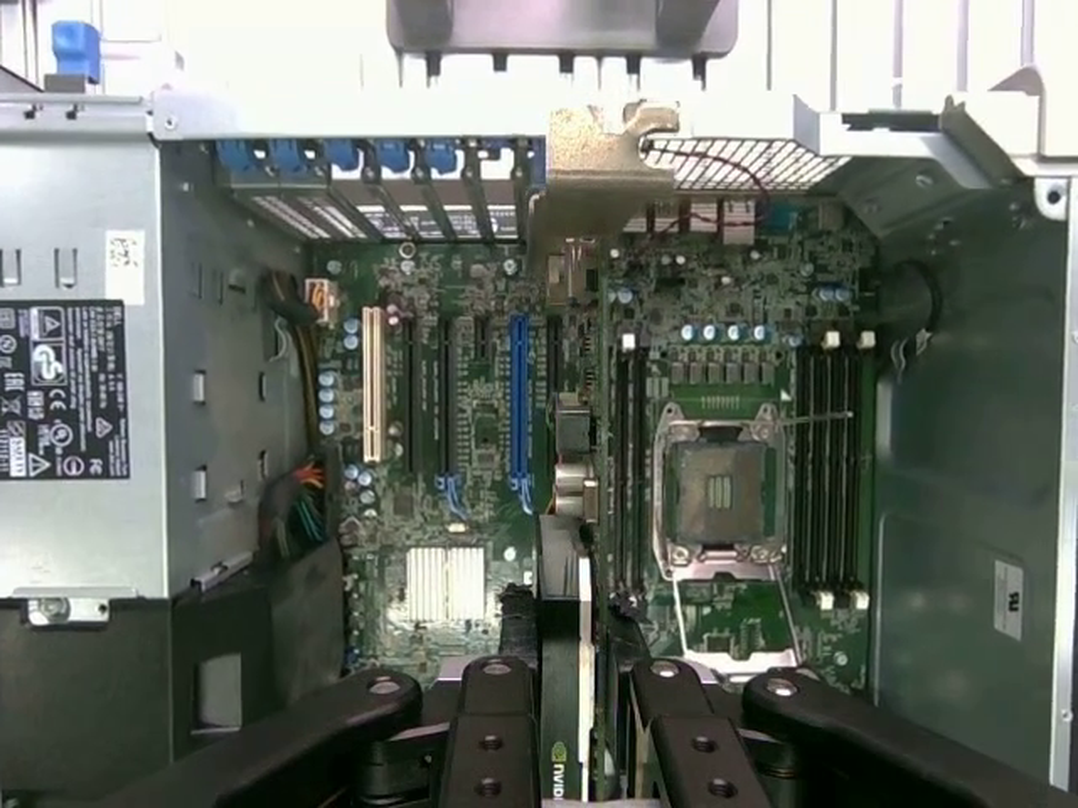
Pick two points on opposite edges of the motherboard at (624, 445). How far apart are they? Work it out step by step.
Physical size ≈ 31.4 cm
Edge pixels: (324, 445), (869, 445)
Size in the image = 869 − 324 = 545 px
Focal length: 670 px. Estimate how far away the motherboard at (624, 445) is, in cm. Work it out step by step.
Distance = focal length × physical size / size in the image = 670 × 31.4 / 545 = 38.6 cm
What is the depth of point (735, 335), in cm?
37.6
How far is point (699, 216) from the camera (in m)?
0.32
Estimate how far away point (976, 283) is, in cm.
29.1
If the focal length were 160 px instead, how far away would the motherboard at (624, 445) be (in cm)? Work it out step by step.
Distance = focal length × physical size / size in the image = 160 × 31.4 / 545 = 9.2 cm
